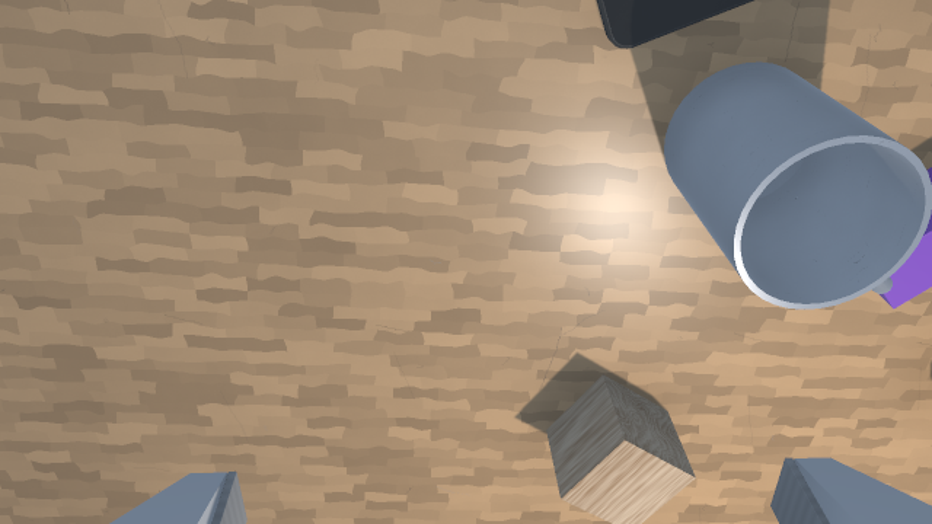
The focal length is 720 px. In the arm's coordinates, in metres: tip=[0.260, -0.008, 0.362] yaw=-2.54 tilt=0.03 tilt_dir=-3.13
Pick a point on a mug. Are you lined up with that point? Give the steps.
Mug: at (811, 205)
Going straight down, the gripper lands at: (449, 36)
Offset right in the picture ≈ 0.187 m
Offset up in the picture ≈ -0.081 m
Picture right, in the arm's axes = (cos(yaw), sin(yaw)) = (cos(-2.54), sin(-2.54)) = (-0.824, -0.566)
Picture up, in the arm's axes = (-sin(yaw), cos(yaw)) = (0.566, -0.824)
Move = offset right × picture right + offset up × picture up = 0.187 × (-0.824, -0.566) + (-0.081) × (0.566, -0.824) = (-0.200, -0.039) m
Goal = tip + move = (0.260, -0.008) + (-0.200, -0.039) = (0.060, -0.047) m
Length of the move = √((-0.200)² + (-0.039)²) = 0.204 m
Lined up (within 0.02 m)? 0.204 ≥ 0.02, so no
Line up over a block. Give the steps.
Block: at (618, 454)
Going straight down, the gripper lands at: (449, 36)
Offset right in the picture ≈ 0.096 m
Offset up in the picture ≈ -0.231 m
Picture right, in the arm's axes = (cos(yaw), sin(yaw)) = (cos(-2.54), sin(-2.54)) = (-0.824, -0.566)
Picture up, in the arm's axes = (-sin(yaw), cos(yaw)) = (0.566, -0.824)
Move = offset right × picture right + offset up × picture up = 0.096 × (-0.824, -0.566) + (-0.231) × (0.566, -0.824) = (-0.210, 0.136) m
Goal = tip + move = (0.260, -0.008) + (-0.210, 0.136) = (0.050, 0.128) m
Length of the move = √((-0.210)² + 0.136²) = 0.250 m
Lined up before moving (within 0.02 m)? 0.250 ≥ 0.02, so no
